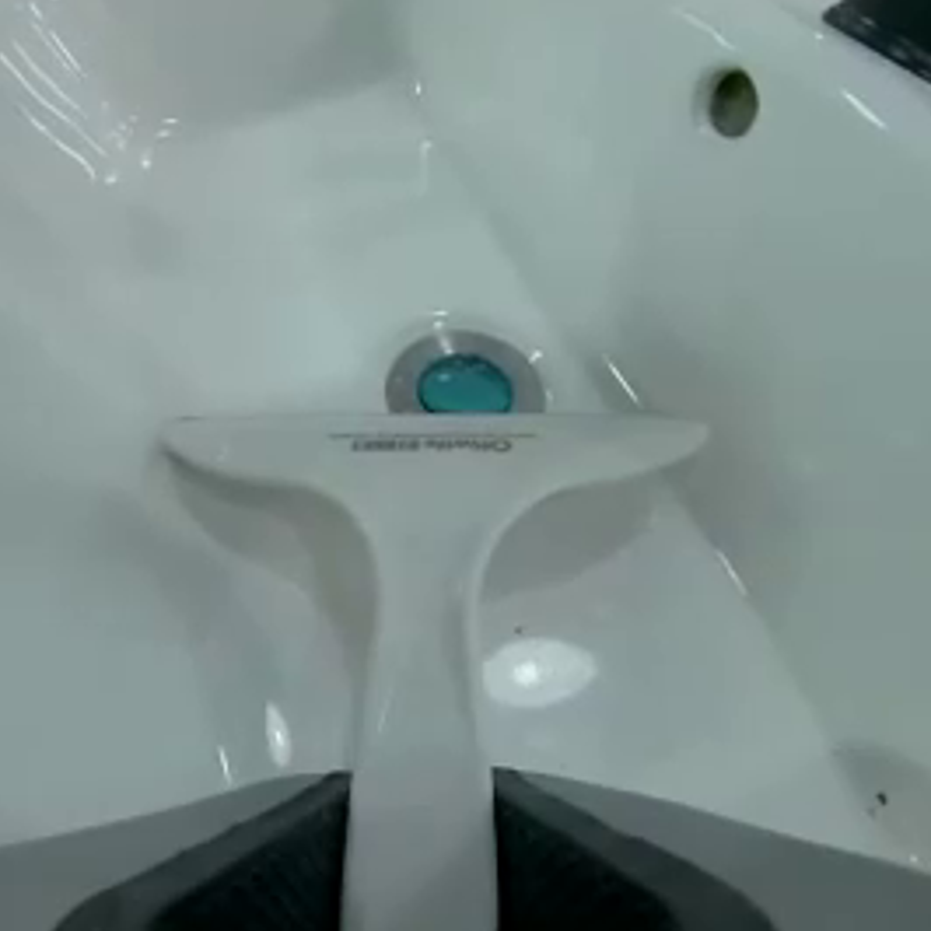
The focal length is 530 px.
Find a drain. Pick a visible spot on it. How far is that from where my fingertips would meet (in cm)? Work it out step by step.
Where the fingertips would meet: pixel (396, 762), depth ≈ 10.7 cm
Drain: pixel (453, 369), depth ≈ 19.5 cm
Ahead = object depth − fingertip depth = 19.5 − 10.7 = 8.8 cm
Right of the fingertips ≈ 1.6 cm
Down from the fingertips ≈ -10.7 cm
Straight-line distance = √(ahead² + right² + down²) = √(8.8² + 1.6² + (-10.7)²) = 13.9 cm
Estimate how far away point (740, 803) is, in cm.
13.1
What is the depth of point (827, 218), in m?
0.104
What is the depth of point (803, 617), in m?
0.136
